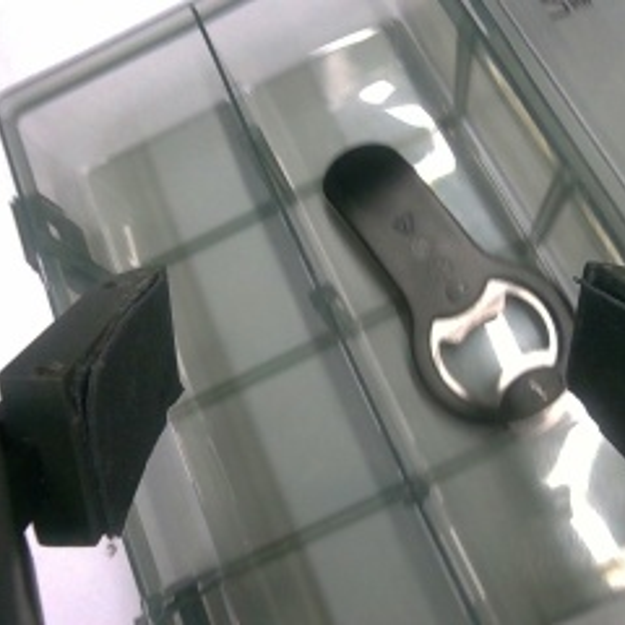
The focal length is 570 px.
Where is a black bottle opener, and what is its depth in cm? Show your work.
Pixel: (462, 287)
Opposite edges: (326, 174), (553, 400)
Span in the image = sqrt((553 - 326)**2 + (400 - 174)**2) = 320 px
Physical span ~ 9.7 cm
Distance = focal length * physical span / span in the image = 570 * 9.7 / 320 = 17.3 cm
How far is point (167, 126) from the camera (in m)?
0.204
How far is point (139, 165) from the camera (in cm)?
20.1
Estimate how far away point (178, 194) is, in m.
0.195
